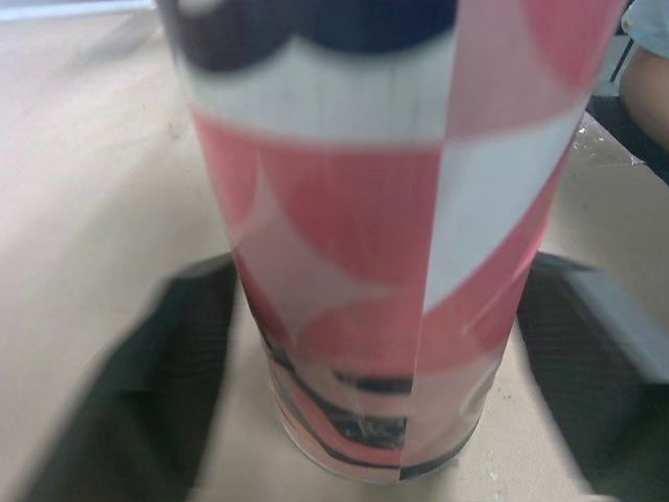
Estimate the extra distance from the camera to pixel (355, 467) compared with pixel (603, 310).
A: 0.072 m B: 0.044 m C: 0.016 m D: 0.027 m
D: 0.027 m
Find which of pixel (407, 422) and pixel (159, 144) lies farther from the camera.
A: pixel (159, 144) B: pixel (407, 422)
A: pixel (159, 144)
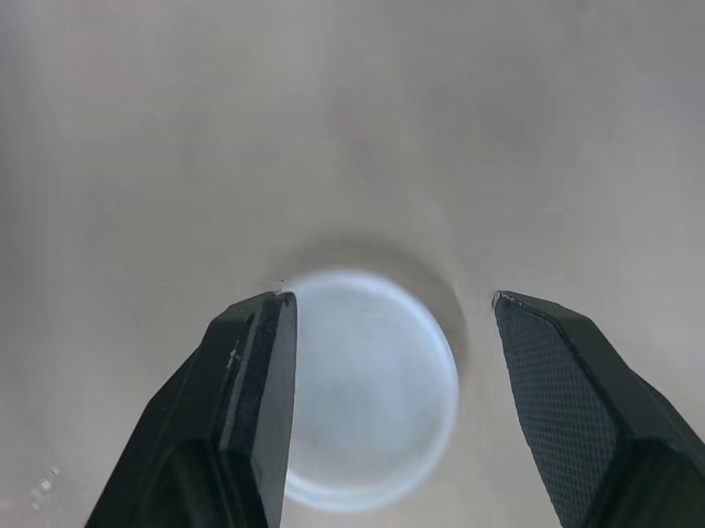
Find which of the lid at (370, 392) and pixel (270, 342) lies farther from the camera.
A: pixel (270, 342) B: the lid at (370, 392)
B: the lid at (370, 392)
